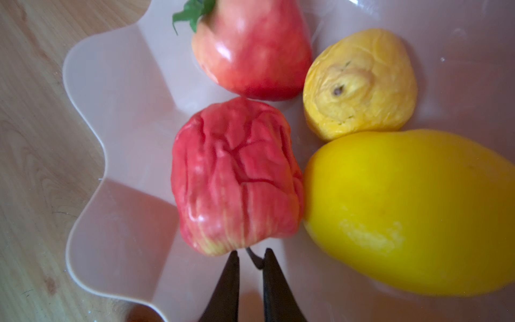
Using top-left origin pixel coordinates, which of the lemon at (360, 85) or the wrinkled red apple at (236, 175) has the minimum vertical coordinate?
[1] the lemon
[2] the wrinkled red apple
1
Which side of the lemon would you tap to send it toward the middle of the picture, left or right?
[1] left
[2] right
2
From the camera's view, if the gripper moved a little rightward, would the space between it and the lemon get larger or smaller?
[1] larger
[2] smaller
2
